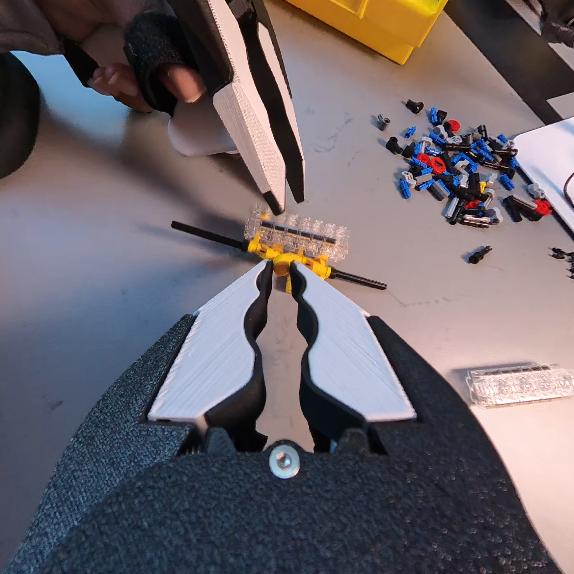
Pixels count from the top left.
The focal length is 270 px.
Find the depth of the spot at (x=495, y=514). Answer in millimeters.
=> Maybe 48 mm.
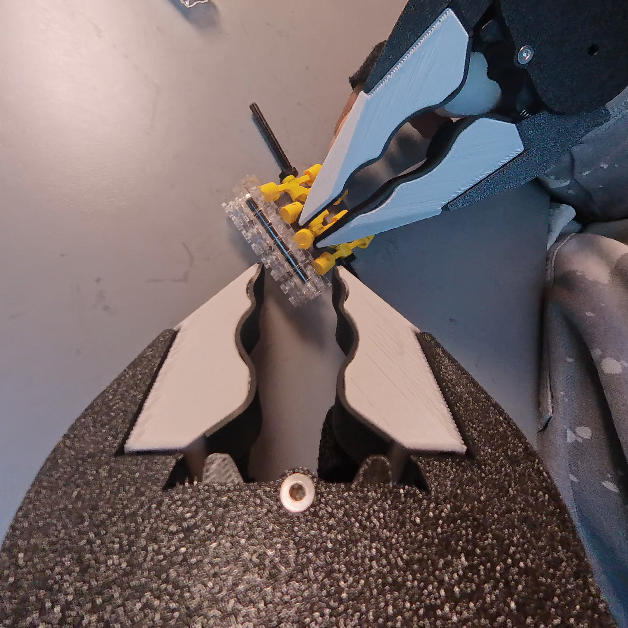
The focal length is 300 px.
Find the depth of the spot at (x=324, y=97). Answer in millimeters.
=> Maybe 197 mm.
